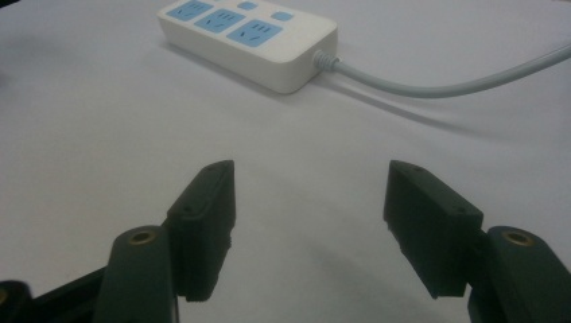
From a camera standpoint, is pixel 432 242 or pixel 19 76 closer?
pixel 432 242

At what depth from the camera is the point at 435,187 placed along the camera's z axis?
8.0 centimetres

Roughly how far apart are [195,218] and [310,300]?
9.0cm

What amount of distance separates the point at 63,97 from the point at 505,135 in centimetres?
34.0

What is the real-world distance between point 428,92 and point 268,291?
0.150 m

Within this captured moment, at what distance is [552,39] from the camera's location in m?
0.241

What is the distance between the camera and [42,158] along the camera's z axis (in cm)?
20.8

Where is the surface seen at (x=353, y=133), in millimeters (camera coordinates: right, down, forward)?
(46, -18, 195)

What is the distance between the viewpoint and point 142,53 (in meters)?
0.287

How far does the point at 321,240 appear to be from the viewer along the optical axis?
151 millimetres

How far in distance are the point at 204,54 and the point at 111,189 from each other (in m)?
0.140

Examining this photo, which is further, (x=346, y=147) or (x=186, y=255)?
(x=346, y=147)

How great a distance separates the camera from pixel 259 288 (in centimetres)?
13.9

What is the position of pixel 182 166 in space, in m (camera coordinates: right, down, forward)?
(-0.067, 0.003, 0.191)

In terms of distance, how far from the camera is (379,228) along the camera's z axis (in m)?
0.153

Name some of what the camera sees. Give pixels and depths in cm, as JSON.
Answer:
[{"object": "power strip", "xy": [252, 41], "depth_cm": 22.2}]

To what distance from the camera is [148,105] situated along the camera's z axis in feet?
0.766

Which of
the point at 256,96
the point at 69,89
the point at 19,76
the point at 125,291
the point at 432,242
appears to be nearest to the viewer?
the point at 125,291
